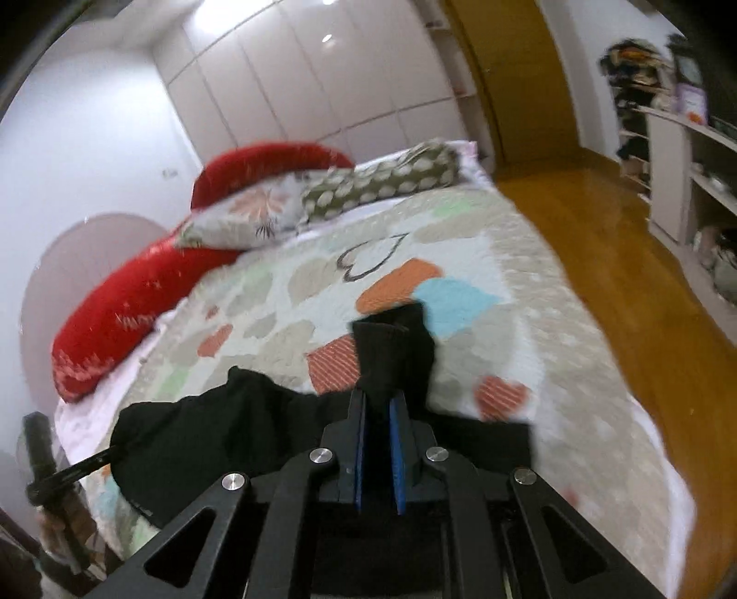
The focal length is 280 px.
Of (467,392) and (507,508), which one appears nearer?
(507,508)

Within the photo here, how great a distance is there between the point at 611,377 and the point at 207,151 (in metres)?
2.793

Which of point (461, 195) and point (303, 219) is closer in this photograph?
point (461, 195)

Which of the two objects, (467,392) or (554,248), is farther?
(554,248)

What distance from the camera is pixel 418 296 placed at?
326mm

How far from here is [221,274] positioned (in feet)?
2.319

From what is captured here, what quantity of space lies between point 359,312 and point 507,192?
203.1 centimetres

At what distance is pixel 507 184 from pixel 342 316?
2224 mm

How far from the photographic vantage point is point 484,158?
2211 millimetres

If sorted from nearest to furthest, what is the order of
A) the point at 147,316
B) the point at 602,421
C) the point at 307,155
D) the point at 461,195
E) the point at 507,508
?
the point at 507,508 < the point at 602,421 < the point at 461,195 < the point at 147,316 < the point at 307,155

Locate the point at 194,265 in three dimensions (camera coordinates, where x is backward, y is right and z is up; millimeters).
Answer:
(-743, -545, 176)

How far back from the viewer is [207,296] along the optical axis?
63.4cm

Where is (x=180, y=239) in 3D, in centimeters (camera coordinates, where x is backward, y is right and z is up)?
(-71.9, -59.9, 26.0)

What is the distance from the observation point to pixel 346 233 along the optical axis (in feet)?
1.896

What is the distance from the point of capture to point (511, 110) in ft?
5.819

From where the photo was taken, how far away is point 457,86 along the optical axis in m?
1.734

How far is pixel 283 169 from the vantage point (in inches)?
33.19

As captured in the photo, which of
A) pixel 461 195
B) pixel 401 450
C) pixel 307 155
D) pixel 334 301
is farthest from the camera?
pixel 307 155

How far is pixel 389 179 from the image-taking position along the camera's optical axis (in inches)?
24.33

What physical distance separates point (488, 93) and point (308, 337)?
2699 mm

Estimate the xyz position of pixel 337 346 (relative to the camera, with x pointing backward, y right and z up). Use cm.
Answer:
(-32.2, -3.7, -2.8)

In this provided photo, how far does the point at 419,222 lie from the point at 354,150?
70.64 inches

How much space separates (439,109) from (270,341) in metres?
2.060
